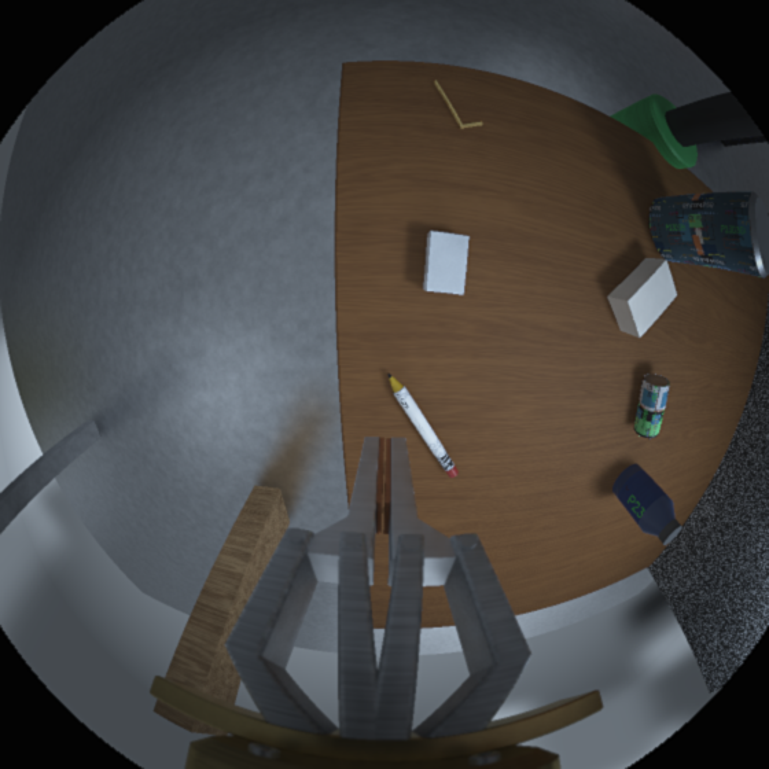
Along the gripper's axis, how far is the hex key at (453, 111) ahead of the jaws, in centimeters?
11 cm.
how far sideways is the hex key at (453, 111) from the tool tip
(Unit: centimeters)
5 cm to the right.
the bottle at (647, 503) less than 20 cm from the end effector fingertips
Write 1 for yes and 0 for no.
0
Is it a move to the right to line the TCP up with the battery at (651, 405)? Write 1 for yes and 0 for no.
1
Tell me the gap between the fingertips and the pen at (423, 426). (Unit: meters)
0.11 m.
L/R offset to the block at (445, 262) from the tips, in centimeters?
4 cm to the right.
